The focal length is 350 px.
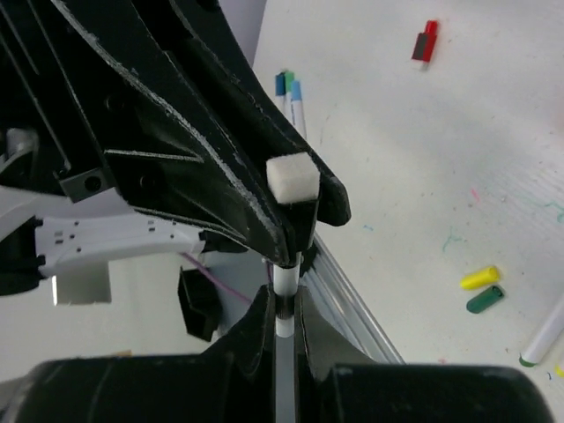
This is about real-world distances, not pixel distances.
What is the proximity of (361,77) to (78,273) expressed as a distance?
1040mm

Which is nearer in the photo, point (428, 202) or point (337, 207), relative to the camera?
point (337, 207)

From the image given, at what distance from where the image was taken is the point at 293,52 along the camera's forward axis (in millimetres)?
520

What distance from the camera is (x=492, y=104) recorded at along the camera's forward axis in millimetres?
273

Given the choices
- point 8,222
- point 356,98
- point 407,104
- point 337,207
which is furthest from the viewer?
point 356,98

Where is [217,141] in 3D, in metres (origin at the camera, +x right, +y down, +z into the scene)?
(-0.018, -0.019, 0.089)

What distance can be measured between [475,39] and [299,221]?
0.277 meters

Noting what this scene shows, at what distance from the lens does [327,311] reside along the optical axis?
500mm

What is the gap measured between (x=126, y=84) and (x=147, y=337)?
275.9 cm

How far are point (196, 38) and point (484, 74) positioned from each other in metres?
0.260

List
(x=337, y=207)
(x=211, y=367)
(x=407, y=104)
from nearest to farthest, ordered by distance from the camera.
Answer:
(x=211, y=367)
(x=337, y=207)
(x=407, y=104)

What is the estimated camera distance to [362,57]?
1.286 ft

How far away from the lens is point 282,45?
21.44 inches

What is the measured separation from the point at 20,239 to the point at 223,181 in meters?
0.407

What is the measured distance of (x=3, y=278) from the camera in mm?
364

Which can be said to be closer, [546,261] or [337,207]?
[337,207]

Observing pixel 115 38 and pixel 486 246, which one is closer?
pixel 115 38

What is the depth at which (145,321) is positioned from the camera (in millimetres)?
2558

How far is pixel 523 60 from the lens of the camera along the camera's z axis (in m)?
0.250

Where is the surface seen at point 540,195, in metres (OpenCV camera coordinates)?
(0.183, -0.016, 0.249)

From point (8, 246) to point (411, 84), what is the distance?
458 millimetres

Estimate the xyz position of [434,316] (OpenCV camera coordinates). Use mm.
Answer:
(144, 99, 343)

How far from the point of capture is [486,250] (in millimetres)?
289
